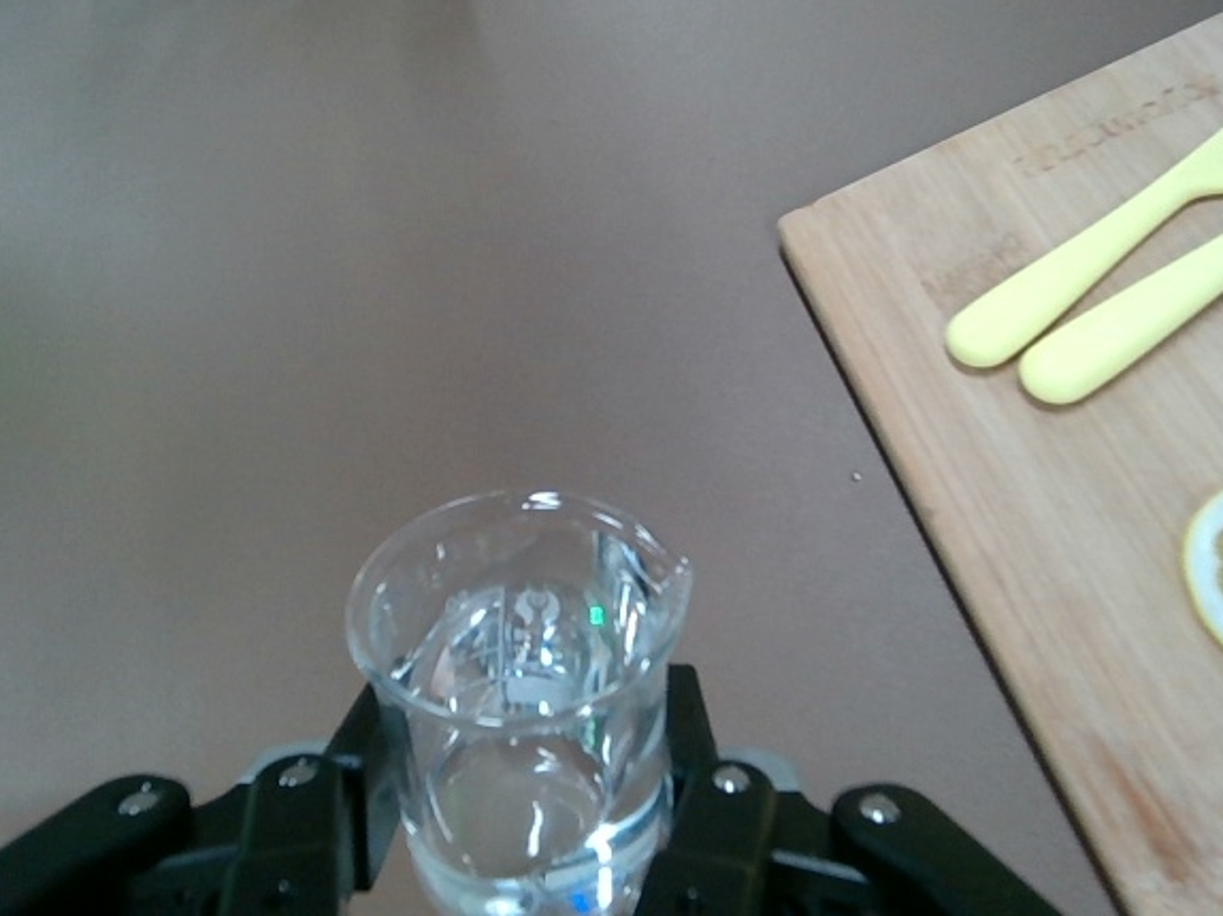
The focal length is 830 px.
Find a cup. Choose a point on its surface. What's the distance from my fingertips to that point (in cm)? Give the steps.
Where the fingertips would meet: pixel (540, 708), depth ≈ 16.4 cm
Cup: pixel (516, 618), depth ≈ 17.8 cm
Ahead = object depth - fingertip depth = 17.8 - 16.4 = 1.4 cm
Right of the fingertips ≈ -0.6 cm
Down from the fingertips ≈ -1.4 cm
Distance = √(ahead² + right² + down²) = √(1.4² + (-0.6)² + (-1.4)²) = 2.1 cm
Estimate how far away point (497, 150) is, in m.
0.398
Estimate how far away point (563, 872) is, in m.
0.132
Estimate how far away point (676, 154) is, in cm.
36.3
